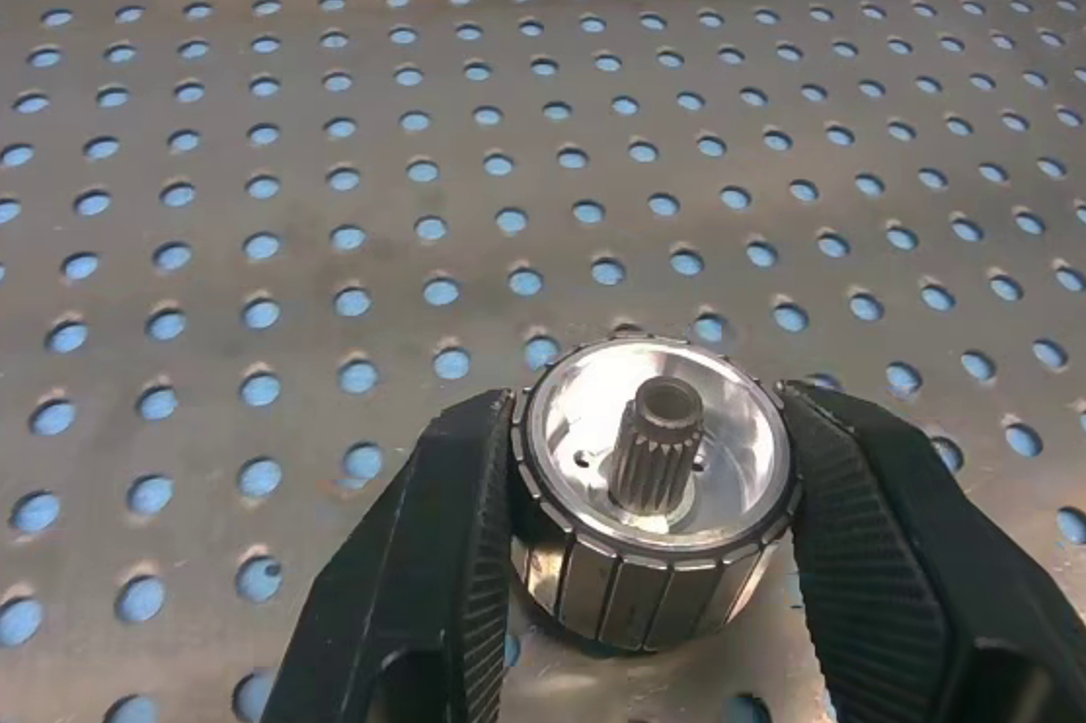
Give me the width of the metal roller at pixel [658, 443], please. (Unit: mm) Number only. 33
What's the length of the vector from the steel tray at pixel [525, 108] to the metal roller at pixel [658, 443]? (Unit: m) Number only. 0.120
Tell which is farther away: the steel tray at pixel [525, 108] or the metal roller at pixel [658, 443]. steel tray
